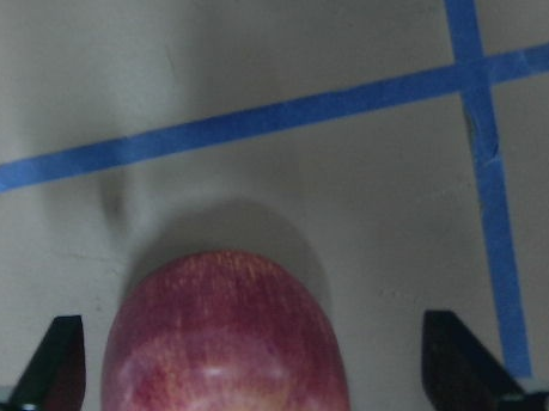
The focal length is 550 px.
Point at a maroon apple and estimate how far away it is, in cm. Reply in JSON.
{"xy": [220, 332], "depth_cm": 14.5}
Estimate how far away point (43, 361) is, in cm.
12.2
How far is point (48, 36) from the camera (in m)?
0.184
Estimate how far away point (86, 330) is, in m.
0.200
